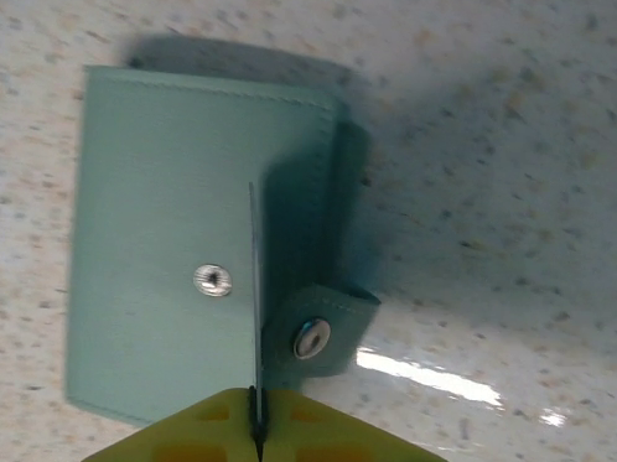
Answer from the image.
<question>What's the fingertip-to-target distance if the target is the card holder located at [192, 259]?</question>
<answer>5.1 cm.</answer>
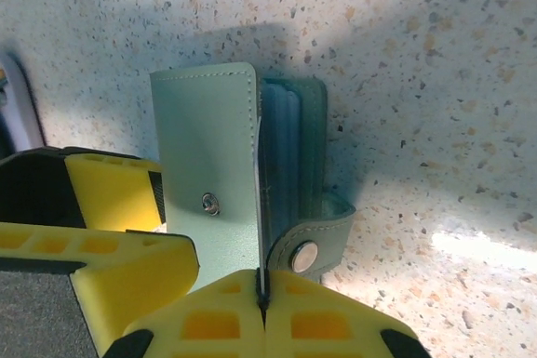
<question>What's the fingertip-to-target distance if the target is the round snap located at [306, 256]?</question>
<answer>2.7 cm.</answer>
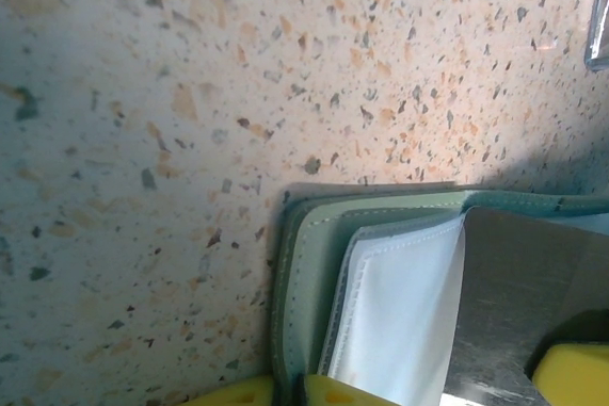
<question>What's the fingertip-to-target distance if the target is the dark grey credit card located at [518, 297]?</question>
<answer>7.4 cm.</answer>
